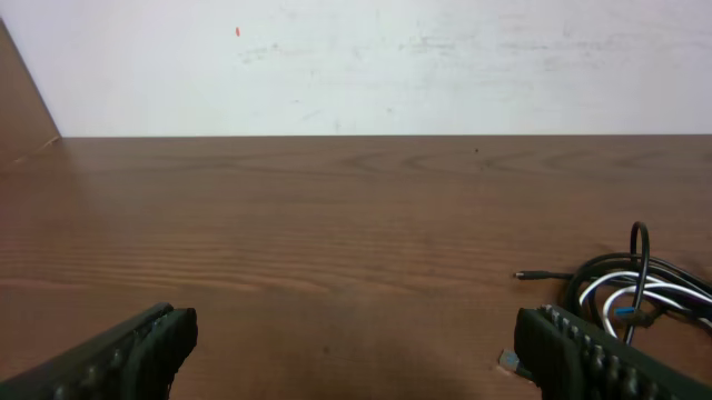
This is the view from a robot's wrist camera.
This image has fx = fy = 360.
Between the surface at [209, 86] and the surface at [525, 328], the one that lies farther from the camera is the surface at [209, 86].
The surface at [686, 65] lies at a distance from the surface at [209, 86] of about 73.0 cm.
Of the two, the surface at [26, 307] and the surface at [643, 83], the farther is the surface at [643, 83].
Relative to the camera, the surface at [28, 191] sits at a depth of 47.9 cm.
Going straight from the surface at [28, 191] to the surface at [554, 171] covers 71.2 cm.
